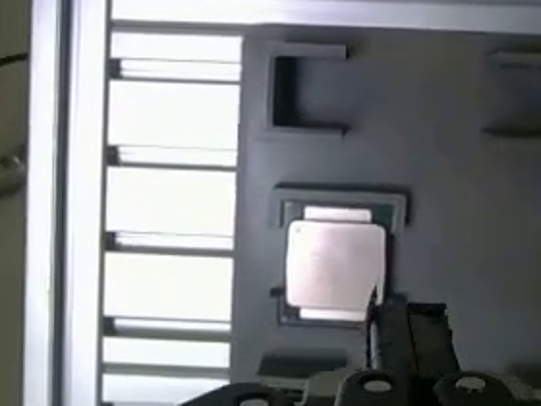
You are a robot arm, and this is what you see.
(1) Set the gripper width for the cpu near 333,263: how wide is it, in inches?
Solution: The cpu near 333,263: about 1.7 inches.
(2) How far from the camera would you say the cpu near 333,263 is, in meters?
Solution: Somewhere near 0.326 meters.
